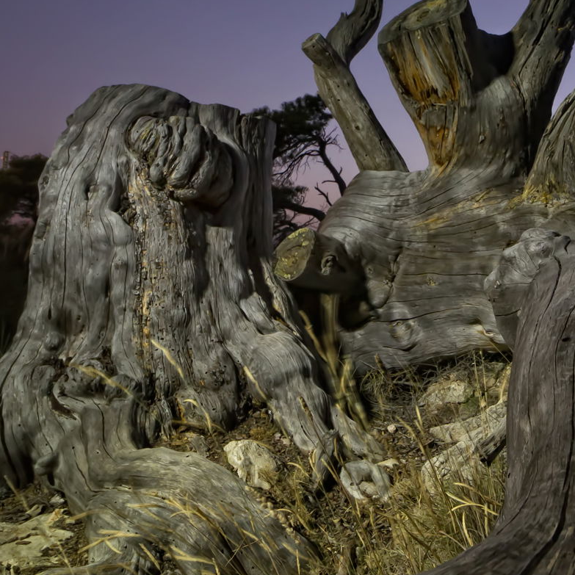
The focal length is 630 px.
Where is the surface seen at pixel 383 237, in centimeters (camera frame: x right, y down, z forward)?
(80, -41, 521)

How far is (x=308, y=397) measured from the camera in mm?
3867

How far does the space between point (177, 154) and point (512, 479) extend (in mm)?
3000

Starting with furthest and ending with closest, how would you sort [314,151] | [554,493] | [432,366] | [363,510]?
[314,151]
[432,366]
[363,510]
[554,493]

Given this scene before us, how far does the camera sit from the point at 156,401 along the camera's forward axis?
3899mm

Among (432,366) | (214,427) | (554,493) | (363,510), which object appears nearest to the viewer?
(554,493)

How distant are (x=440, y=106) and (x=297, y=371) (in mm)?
2475

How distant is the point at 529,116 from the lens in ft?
16.2

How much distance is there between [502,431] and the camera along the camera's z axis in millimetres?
2828

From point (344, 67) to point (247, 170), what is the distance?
196cm

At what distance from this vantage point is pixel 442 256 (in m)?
5.05

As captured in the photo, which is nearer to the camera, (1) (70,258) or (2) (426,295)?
(1) (70,258)

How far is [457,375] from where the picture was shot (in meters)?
4.83

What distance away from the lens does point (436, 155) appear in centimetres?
514

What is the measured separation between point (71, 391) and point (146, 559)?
52.3 inches

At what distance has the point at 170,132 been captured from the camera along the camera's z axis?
4.19m

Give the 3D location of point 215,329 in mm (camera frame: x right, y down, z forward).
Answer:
(-463, 270, 4172)

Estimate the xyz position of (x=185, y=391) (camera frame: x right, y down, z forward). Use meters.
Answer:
(-0.62, 0.63, 3.94)

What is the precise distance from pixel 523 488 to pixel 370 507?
42.6 inches

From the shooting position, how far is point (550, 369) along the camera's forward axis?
2276 mm

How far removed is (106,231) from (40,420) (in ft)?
3.96

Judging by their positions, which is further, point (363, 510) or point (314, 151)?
point (314, 151)

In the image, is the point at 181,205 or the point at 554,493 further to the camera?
the point at 181,205
